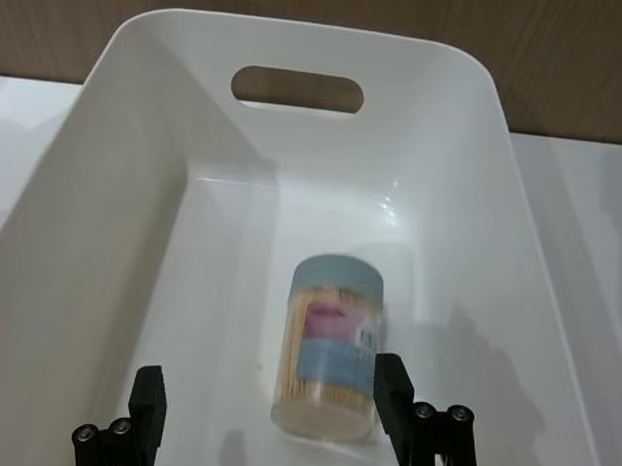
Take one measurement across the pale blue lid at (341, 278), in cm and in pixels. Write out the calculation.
Real size ≈ 4.6 cm
Opposite edges: (294, 273), (384, 284)
Apparent size = √((384 - 294)² + (284 - 273)²) = 91 px
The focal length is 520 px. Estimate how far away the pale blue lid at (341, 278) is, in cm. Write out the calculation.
Distance from the camera = focal length · real size / apparent size = 520 · 4.6 / 91 = 26.3 cm
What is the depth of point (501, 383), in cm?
19.9
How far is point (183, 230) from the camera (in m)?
0.332
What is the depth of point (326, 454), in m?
0.250
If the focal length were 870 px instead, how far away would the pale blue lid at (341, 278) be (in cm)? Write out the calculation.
Distance from the camera = focal length · real size / apparent size = 870 · 4.6 / 91 = 44.0 cm
